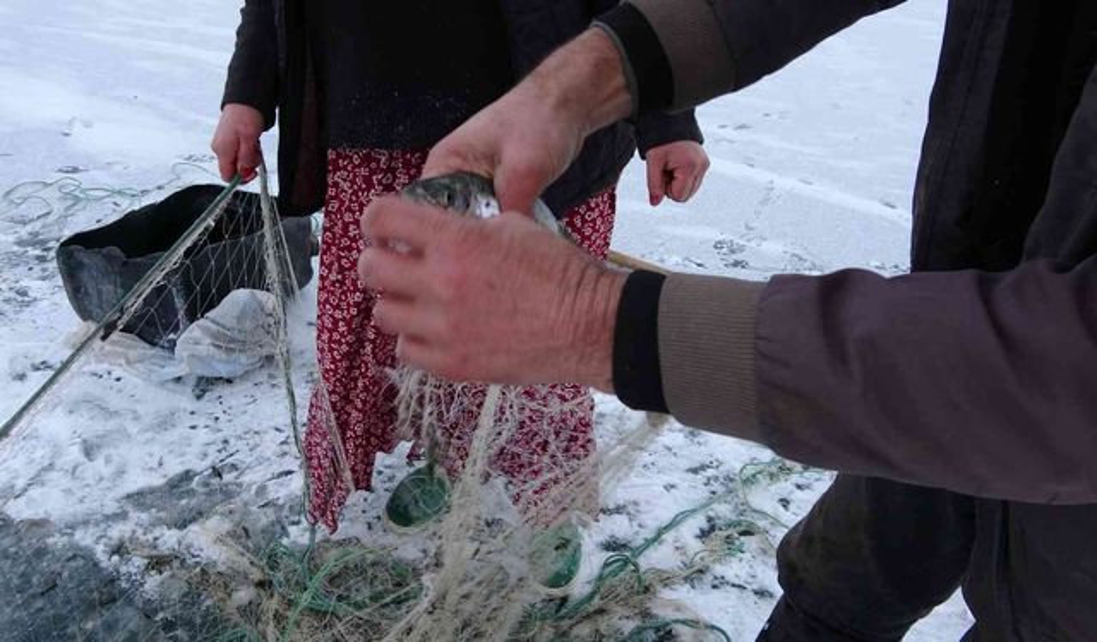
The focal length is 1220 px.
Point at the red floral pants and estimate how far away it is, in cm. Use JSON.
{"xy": [374, 348], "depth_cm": 192.8}
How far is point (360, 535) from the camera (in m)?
2.132
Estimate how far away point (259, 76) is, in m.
1.865
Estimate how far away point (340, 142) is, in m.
1.781
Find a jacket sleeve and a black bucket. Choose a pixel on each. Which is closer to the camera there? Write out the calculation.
Jacket sleeve: pixel (665, 129), depth ≈ 180.3 cm
Black bucket: pixel (197, 271), depth ≈ 247.0 cm
Depths: 180.3 < 247.0
Closer: jacket sleeve
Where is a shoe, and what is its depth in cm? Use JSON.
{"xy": [556, 558], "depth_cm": 197.4}
